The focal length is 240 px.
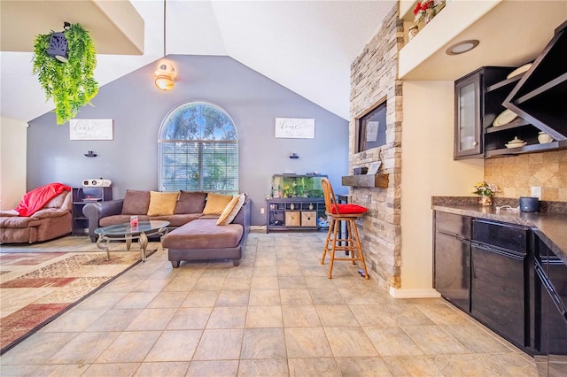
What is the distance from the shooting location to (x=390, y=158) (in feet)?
7.76

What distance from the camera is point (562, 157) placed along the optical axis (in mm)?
1698

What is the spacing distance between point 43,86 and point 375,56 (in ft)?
9.87

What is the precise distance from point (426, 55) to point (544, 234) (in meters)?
1.47

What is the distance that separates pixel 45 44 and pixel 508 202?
3.75 metres

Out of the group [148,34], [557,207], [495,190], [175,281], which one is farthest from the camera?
[148,34]

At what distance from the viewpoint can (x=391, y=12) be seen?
233cm

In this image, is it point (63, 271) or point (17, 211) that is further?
point (17, 211)

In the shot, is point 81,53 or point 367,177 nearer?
point 81,53

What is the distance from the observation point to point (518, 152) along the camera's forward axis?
5.80ft

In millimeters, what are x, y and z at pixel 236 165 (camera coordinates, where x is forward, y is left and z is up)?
(5367, 1072, 531)

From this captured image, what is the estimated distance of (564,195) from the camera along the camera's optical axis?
167cm

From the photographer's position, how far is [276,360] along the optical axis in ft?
4.78

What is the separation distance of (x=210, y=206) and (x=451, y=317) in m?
3.97

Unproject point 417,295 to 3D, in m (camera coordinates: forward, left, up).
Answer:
(2.28, -1.29, -1.03)

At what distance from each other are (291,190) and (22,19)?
4329 mm

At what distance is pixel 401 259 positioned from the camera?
228cm

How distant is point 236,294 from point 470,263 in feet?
6.68

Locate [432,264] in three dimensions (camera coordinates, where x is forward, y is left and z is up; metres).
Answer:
(2.30, -1.45, -0.73)

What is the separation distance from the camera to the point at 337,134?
5.42 metres

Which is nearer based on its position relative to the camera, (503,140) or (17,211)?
(503,140)

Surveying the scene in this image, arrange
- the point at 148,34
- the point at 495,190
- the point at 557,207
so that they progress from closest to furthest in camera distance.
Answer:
the point at 557,207 < the point at 495,190 < the point at 148,34

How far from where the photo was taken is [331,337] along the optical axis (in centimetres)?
167
